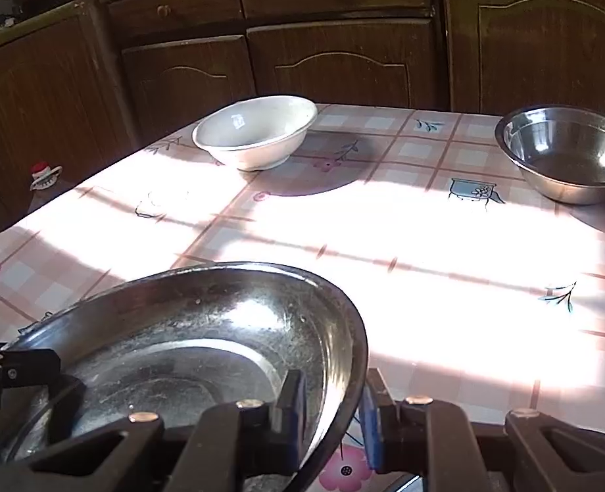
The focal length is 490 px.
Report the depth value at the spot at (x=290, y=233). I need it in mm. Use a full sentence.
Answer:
The distance between the lens and the spot at (x=290, y=233) is 480 millimetres.
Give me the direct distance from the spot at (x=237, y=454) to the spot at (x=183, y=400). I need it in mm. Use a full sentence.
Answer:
A string stretched from the spot at (x=237, y=454) to the spot at (x=183, y=400) would measure 129 millimetres.
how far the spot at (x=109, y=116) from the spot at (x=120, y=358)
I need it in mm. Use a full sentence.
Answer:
The distance of the spot at (x=109, y=116) from the spot at (x=120, y=358) is about 1097 millimetres.
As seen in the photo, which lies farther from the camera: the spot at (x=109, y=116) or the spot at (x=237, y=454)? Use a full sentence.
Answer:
In this photo, of the spot at (x=109, y=116) and the spot at (x=237, y=454), the more distant one is the spot at (x=109, y=116).
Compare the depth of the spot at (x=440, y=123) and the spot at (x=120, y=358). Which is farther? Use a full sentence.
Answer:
When the spot at (x=440, y=123) and the spot at (x=120, y=358) are compared by camera distance, the farther is the spot at (x=440, y=123).
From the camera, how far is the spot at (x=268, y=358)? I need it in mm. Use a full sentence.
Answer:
The distance between the camera and the spot at (x=268, y=358) comes out to 198 millimetres.
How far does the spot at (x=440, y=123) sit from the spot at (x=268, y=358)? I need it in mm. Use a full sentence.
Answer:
The distance from the spot at (x=268, y=358) to the spot at (x=440, y=123) is 506 millimetres.
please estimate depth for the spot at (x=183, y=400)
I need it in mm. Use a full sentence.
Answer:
The camera sees the spot at (x=183, y=400) at a depth of 195 millimetres.
